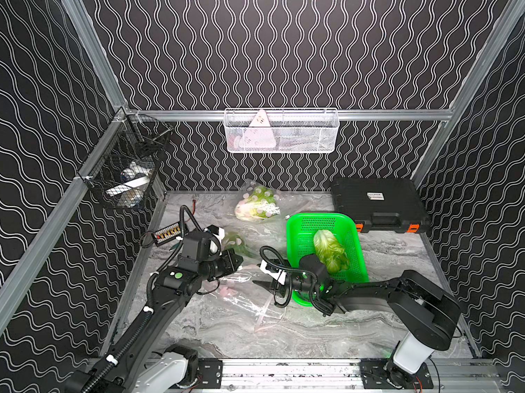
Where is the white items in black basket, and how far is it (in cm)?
(134, 179), 76.5 cm
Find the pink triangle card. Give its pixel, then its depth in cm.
(259, 134), 88.1 cm
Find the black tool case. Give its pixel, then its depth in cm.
(375, 205), 110.4 cm
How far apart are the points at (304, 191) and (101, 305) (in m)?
0.93
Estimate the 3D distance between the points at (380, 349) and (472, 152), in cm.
72.0
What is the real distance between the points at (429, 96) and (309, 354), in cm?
97.1
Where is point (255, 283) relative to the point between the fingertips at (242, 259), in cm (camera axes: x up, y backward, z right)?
-7.1, 0.5, 4.0
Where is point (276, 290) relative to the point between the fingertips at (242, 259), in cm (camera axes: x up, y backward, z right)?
-7.7, 6.1, 10.3
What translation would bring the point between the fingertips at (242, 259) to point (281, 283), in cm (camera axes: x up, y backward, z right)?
-5.9, 6.1, 11.9
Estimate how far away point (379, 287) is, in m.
0.55
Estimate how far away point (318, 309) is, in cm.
68.4
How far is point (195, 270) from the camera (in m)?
0.60
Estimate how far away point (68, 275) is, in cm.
69.7
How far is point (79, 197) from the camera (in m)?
0.69
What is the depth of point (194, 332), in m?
0.84
